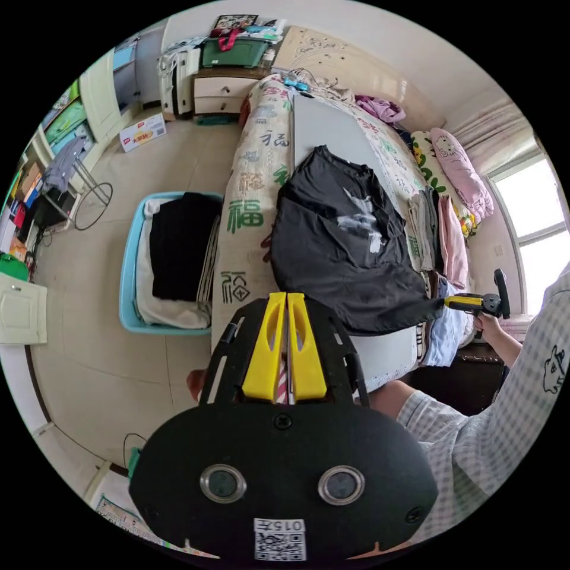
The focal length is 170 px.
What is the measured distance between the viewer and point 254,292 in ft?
1.15

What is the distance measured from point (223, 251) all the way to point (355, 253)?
33.1 cm

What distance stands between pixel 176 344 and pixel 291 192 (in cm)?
80.1

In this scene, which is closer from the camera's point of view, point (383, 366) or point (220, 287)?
point (220, 287)

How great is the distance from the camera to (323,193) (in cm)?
43.0

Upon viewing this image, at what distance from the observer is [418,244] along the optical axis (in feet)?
1.85

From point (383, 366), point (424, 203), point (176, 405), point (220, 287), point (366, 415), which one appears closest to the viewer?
point (366, 415)

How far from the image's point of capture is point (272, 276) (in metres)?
0.37

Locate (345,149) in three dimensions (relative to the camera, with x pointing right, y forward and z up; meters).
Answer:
(0.257, 0.533, 0.604)

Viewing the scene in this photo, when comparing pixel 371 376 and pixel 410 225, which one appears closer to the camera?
pixel 371 376

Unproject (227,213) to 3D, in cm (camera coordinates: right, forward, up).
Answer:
(-14.8, 38.1, 19.7)

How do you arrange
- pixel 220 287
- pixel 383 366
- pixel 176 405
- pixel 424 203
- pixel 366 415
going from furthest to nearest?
pixel 176 405
pixel 424 203
pixel 383 366
pixel 220 287
pixel 366 415

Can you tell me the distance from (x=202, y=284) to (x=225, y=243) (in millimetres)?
220

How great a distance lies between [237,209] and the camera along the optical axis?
379 millimetres

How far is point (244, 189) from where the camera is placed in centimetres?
39.4

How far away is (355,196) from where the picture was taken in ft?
1.55

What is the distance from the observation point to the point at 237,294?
34.5 centimetres

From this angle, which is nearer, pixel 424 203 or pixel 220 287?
pixel 220 287

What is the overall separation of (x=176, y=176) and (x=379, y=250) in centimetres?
116.1

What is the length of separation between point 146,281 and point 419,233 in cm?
110.9

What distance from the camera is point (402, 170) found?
0.69m

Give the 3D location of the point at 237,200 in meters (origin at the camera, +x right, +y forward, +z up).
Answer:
(-0.125, 0.385, 0.235)

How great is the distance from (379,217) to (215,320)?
0.58 meters
